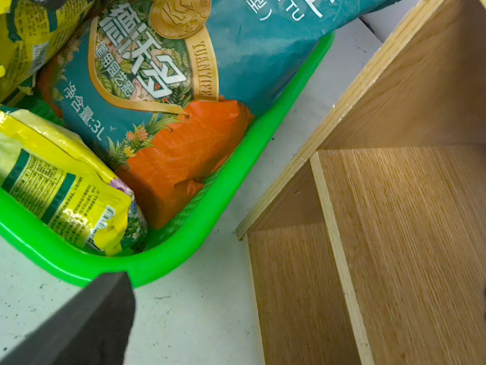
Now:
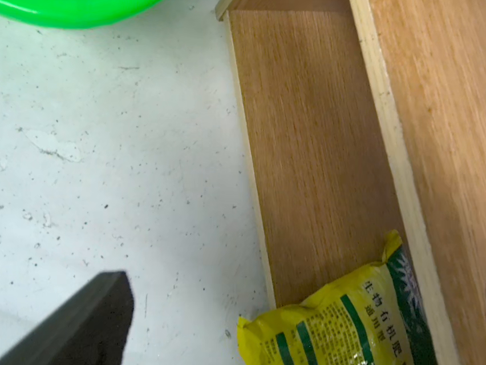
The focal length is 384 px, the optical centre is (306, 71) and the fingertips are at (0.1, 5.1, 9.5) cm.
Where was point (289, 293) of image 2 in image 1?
out of view
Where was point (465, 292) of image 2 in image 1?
out of view
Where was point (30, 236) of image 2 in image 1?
out of view
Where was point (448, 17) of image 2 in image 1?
[415, 261]
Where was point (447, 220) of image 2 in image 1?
out of view
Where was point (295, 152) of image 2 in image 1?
out of view
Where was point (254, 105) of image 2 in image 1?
[270, 326]
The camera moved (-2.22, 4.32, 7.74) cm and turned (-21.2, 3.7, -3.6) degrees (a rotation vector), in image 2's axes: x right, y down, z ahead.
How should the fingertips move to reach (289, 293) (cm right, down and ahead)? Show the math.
Same point in image 1: out of view, so can't triangulate
Depth ≈ 27.1 cm
Right of the camera ≈ -1.2 cm
Down from the camera ≈ 14.6 cm
Offset = (right, down, depth) - fingertips = (-1.2, 14.6, 27.1) - (0.1, 5.1, 9.5) = (-1.3, 9.5, 17.6) cm
Between the fingers? no
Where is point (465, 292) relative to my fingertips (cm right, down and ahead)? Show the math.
Same point in image 1: out of view, so can't triangulate
Depth ≈ 14.5 cm
Right of the camera ≈ 6.0 cm
Down from the camera ≈ 7.8 cm
Offset = (right, down, depth) - fingertips = (6.0, 7.8, 14.5) - (0.1, 5.1, 9.5) = (5.9, 2.7, 5.0) cm
Between the fingers? no
